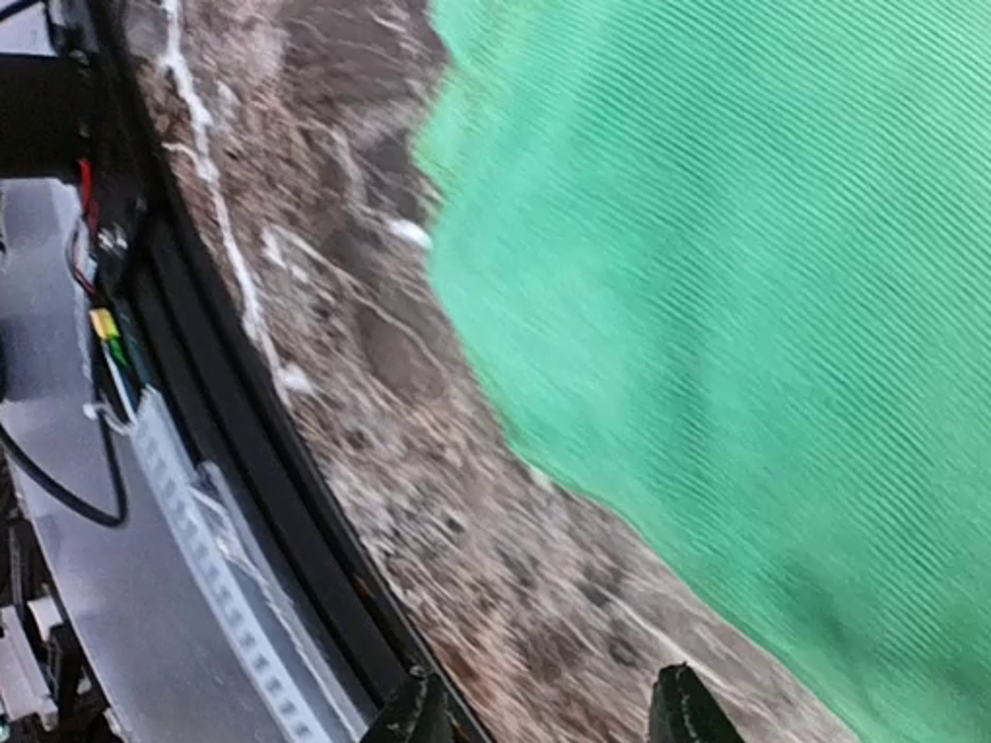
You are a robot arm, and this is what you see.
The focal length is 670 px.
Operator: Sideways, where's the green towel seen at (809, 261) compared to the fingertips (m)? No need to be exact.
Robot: 0.04 to the right
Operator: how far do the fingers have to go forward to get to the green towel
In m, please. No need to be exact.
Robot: 0.03
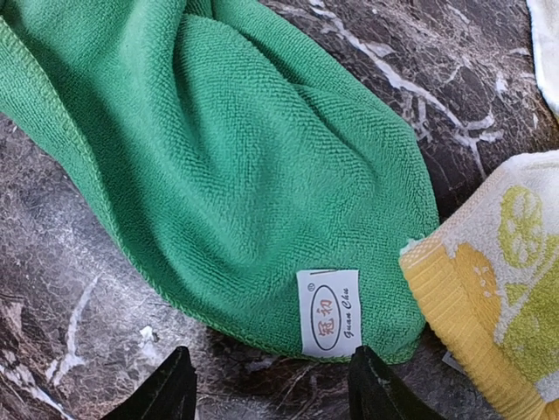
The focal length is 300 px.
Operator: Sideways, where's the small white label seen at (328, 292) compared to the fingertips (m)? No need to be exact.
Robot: 0.02 to the right
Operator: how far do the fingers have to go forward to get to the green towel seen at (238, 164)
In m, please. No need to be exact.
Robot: 0.04
